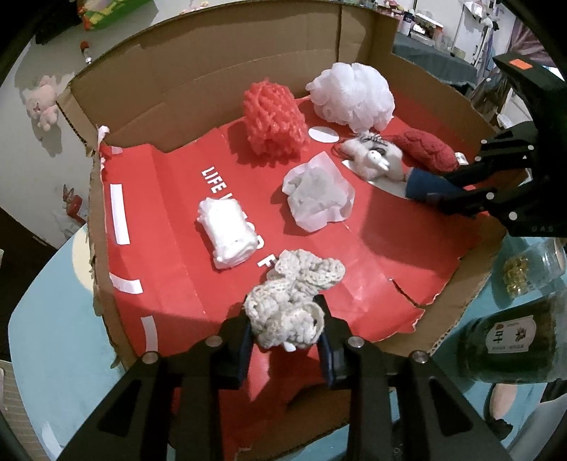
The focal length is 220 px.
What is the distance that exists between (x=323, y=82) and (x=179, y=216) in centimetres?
17.7

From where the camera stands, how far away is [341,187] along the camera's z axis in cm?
15.0

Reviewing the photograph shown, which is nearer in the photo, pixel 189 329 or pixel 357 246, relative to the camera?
pixel 189 329

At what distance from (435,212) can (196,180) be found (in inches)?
8.37

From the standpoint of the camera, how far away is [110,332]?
0.064 metres

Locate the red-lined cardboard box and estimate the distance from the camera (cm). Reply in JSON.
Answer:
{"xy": [170, 284], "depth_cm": 11.5}

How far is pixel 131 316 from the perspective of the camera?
85 millimetres

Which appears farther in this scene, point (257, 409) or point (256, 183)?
point (256, 183)

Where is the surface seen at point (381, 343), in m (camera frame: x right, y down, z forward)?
(0.057, 0.057, 0.109)

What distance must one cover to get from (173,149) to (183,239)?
0.120 meters

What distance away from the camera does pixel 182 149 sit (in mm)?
192

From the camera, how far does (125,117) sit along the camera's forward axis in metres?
0.127

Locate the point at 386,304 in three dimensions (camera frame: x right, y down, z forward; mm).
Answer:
(66, 37, 126)

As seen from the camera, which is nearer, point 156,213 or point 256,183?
point 156,213

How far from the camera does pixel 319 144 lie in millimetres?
187

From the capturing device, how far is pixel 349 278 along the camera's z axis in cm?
13.6

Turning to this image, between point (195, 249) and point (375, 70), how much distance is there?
0.246 metres

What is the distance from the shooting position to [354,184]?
16.6cm
